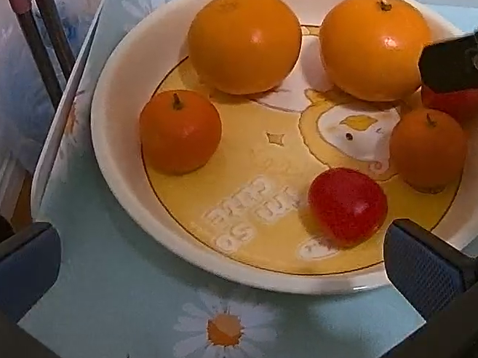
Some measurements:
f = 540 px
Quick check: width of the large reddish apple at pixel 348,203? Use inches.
1.2 inches
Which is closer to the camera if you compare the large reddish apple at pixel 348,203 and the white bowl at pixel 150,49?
The large reddish apple
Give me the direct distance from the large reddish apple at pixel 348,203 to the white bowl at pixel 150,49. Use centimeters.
13.6 centimeters
